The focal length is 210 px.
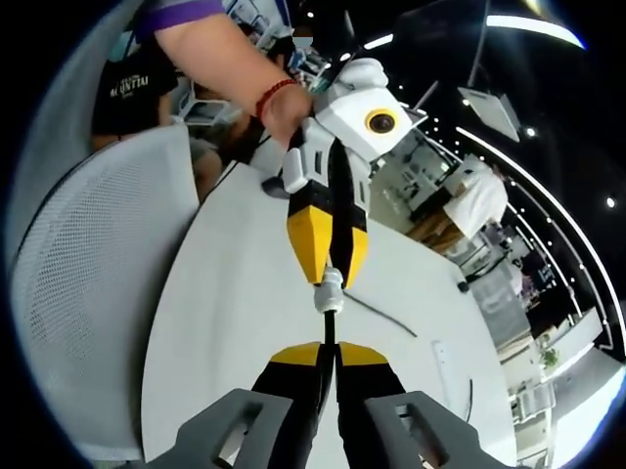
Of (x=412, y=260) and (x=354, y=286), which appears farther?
(x=412, y=260)

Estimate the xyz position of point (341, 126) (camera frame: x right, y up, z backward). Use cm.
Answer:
(1.6, 9.6, -15.1)

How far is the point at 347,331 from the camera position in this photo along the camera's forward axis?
332 mm

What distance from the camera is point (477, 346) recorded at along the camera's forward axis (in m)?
0.55

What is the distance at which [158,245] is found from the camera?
23.2 centimetres

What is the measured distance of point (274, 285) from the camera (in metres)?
0.32

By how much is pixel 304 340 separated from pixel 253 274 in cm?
12.9

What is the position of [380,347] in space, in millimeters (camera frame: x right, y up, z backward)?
(107, -194, -342)

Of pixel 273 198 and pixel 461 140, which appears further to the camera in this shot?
pixel 461 140

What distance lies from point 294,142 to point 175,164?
22.1 centimetres

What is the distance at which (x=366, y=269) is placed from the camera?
0.49 meters

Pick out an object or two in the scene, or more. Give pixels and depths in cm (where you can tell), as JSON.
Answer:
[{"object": "gland", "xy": [329, 291], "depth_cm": 12.3}, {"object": "cable", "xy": [331, 332]}]

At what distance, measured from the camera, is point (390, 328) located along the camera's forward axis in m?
0.39

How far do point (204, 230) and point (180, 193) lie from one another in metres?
0.08

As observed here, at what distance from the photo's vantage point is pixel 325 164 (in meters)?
0.15

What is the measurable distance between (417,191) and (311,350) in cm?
463.1

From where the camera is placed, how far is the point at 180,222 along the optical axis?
28.5cm

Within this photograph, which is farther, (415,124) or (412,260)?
(412,260)
